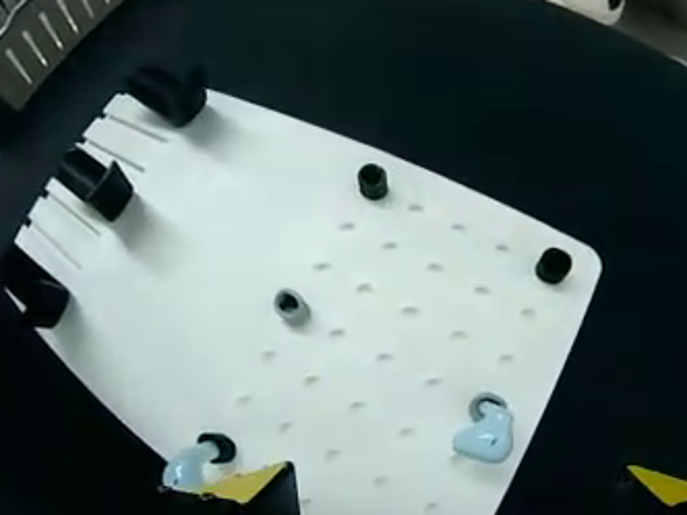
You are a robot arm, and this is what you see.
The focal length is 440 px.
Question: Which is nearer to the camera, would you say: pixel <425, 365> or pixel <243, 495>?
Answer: The nearer one is pixel <243, 495>.

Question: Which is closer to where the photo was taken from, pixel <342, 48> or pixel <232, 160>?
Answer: Pixel <232, 160> is nearer.

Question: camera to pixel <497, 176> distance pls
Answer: It's 0.187m away.

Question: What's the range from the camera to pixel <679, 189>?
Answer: It's 0.171m away.

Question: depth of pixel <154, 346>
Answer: Its depth is about 0.175m.

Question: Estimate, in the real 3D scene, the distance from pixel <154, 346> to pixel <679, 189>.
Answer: 0.260m or so.

